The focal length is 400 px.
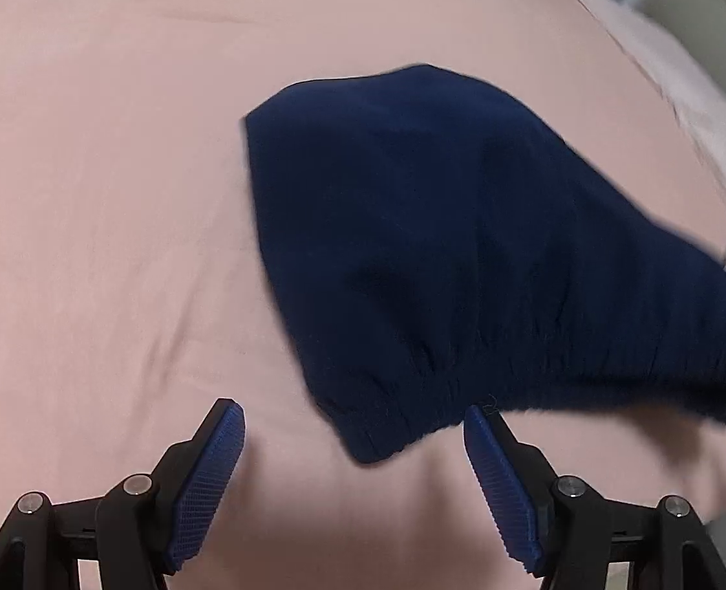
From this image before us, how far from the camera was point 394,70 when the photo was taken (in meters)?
0.21

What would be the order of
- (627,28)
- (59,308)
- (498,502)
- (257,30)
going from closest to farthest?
(498,502), (59,308), (257,30), (627,28)

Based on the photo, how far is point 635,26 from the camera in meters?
0.62

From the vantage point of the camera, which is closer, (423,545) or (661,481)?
(423,545)

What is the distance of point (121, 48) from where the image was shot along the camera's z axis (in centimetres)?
18.6

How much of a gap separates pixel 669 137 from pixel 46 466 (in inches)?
23.65

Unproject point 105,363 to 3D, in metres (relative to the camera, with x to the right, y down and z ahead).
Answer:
(-0.093, 0.024, 0.121)

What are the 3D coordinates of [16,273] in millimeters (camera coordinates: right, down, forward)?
(-140, -10, 116)

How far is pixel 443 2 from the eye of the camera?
322 millimetres

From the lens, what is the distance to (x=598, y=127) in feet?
0.92

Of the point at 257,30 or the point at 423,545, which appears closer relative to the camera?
the point at 423,545

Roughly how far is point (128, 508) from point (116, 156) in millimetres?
160

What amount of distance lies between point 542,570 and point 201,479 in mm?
74

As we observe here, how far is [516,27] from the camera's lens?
1.137 ft

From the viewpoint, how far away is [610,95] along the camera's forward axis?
13.25 inches

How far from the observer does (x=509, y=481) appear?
0.08 metres

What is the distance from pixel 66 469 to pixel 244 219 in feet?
0.40

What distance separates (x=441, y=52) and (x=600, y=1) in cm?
90.6

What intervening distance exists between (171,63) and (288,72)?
0.235 feet

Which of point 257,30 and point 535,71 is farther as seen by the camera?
point 535,71

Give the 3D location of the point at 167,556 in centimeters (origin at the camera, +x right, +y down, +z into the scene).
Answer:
(-3.5, 4.7, 5.4)

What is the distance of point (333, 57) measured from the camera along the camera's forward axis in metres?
0.22

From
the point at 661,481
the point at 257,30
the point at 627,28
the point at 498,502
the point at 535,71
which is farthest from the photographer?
the point at 627,28
